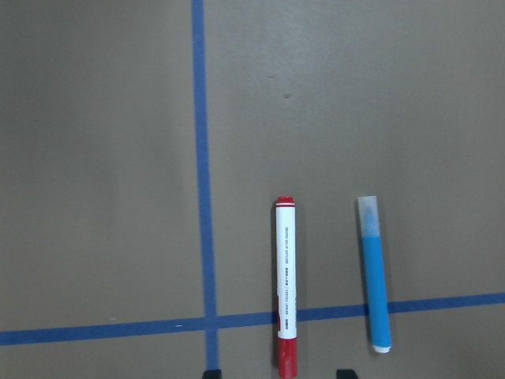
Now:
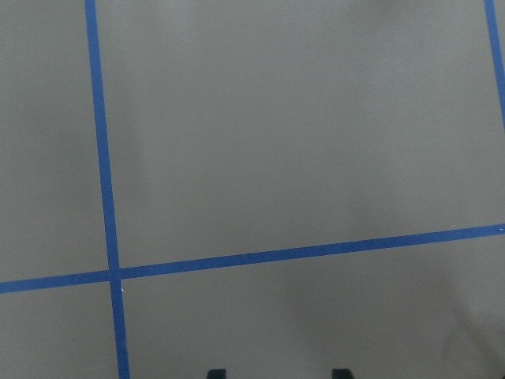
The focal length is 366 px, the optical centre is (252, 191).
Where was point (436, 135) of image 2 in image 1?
[106, 200]
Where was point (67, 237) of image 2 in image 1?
out of view
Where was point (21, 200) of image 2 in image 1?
out of view
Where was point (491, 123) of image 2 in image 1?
[182, 191]
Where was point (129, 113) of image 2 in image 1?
out of view
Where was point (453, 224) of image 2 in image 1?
[112, 317]
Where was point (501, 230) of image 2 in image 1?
[177, 328]
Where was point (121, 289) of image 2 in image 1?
out of view
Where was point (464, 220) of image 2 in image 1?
[128, 312]
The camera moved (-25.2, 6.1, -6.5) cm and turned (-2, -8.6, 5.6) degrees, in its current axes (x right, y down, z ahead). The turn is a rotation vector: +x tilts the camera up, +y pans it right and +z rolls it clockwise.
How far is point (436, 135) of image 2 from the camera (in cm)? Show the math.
Same point in image 1: (106, 200)
Lens distortion: small
Without the rotation = (106, 200) rotated by (2, 8.6, -5.6) degrees = (167, 198)
Parallax in x = 167 - 436 = -269 px
Pixels from centre = 167 - 252 = -85 px
Depth = (focal length * move right - pixels from centre * move ahead) / parallax = (366 * (-25.2) - (-85) * (-6.5)) / (-269) = (-9223.2 - 552.5) / (-269) = -9775.7 / (-269) = 36.3 cm
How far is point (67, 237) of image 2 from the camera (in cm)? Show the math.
Same point in image 1: out of view, so can't triangulate
Depth by eye ≈ 34.3 cm
